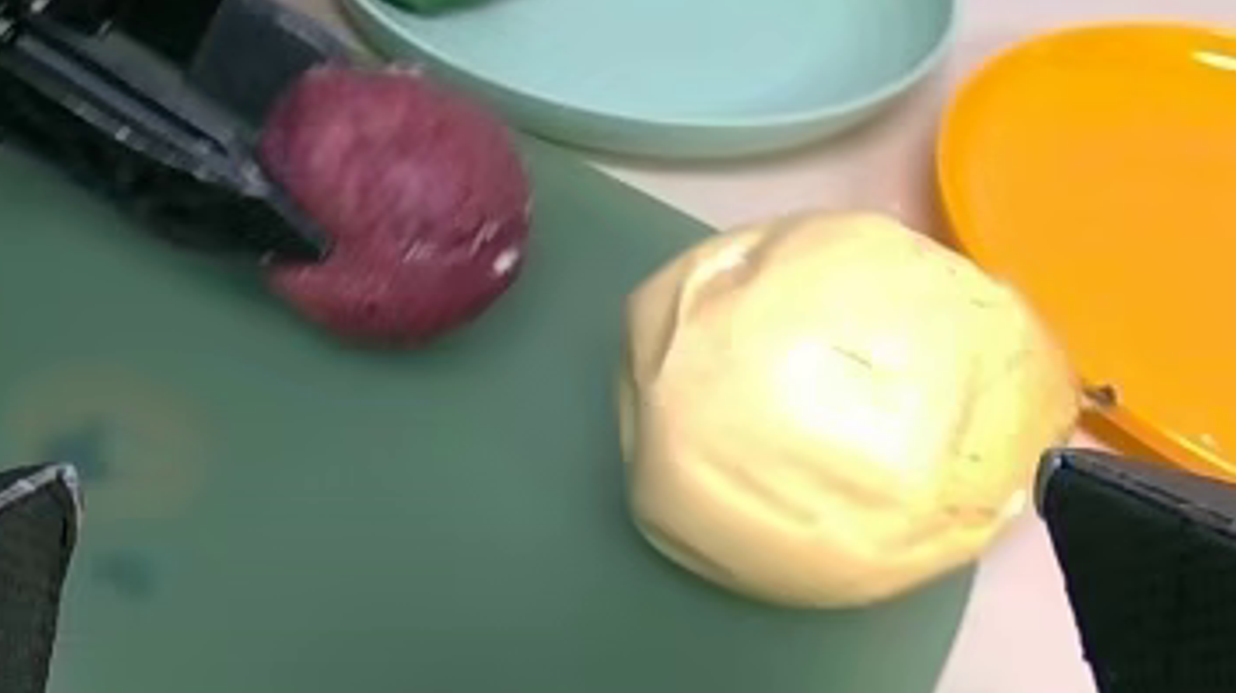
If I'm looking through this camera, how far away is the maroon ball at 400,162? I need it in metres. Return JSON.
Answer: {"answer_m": 0.273}
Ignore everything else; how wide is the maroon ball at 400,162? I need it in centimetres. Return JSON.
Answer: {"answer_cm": 4.9}
